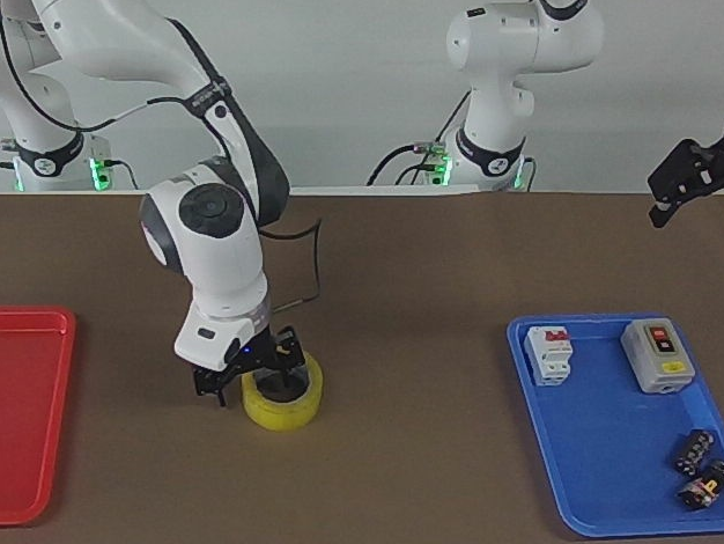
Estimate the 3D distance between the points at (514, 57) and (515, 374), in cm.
50.9
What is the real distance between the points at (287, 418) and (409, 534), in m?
0.219
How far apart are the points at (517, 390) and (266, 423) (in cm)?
36.1
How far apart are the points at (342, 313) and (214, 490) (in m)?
0.346
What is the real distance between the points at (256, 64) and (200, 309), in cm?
112.0
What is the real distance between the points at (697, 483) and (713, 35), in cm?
133.3
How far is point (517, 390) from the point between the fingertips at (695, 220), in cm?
34.8
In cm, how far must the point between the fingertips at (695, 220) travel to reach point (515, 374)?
35.0
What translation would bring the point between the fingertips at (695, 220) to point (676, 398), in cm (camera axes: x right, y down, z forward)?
13.1, 21.2, 26.8
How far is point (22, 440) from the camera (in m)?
0.957
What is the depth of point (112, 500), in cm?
91.4
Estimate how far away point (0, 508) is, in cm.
90.0
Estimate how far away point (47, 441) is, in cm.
94.5
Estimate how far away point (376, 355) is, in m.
1.052
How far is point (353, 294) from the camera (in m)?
1.117
